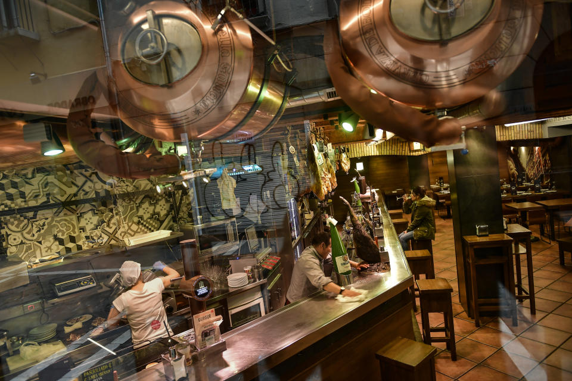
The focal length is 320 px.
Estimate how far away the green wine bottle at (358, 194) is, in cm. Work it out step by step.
Opposite edges: (355, 178), (359, 206)
Physical size ≈ 39.4 cm
Size in pixels = √((359 − 355)² + (206 − 178)²) = 28 px
Depth = focal length × physical size / size in pixels = 320 × 39.4 / 28 = 450.3 cm
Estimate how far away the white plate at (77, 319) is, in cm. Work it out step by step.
Opposite edges: (66, 324), (92, 315)
Physical size ≈ 24.4 cm
Size in pixels = √((92 − 66)² + (324 − 315)²) = 28 px
Depth = focal length × physical size / size in pixels = 320 × 24.4 / 28 = 278.9 cm
